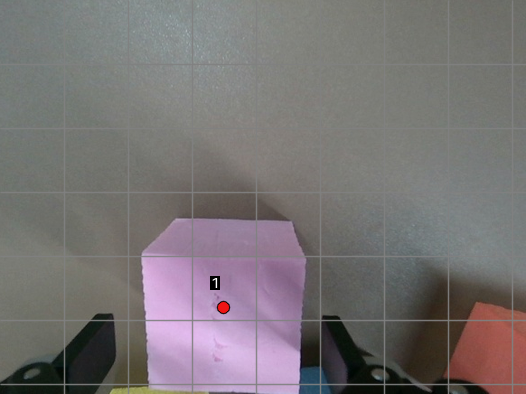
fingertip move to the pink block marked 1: right 0.4 cm, up 2.4 cm, back 2.8 cm
